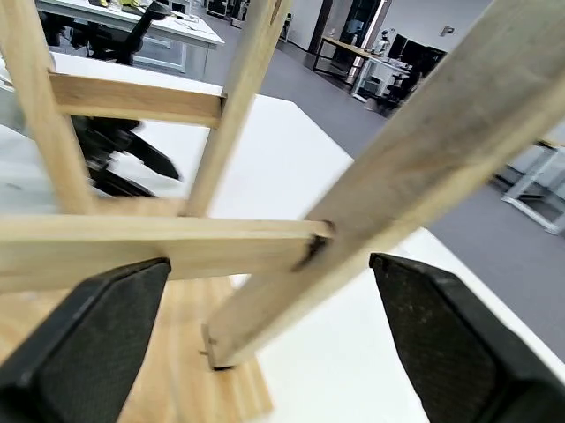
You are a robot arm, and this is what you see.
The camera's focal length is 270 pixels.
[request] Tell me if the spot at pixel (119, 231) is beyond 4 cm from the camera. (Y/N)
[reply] Y
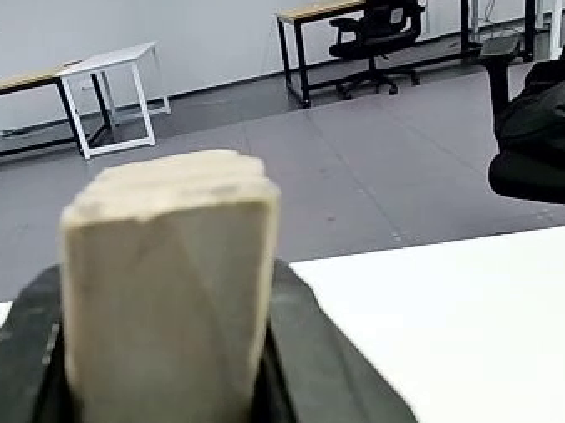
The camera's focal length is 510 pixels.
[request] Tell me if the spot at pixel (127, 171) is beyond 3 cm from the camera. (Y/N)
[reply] Y
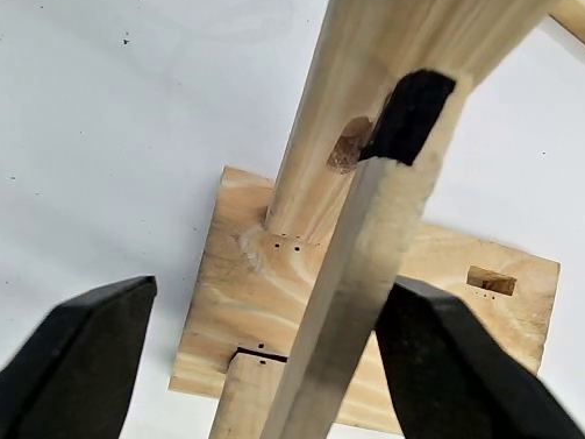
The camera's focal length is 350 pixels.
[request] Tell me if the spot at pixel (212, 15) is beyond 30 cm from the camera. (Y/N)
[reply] N
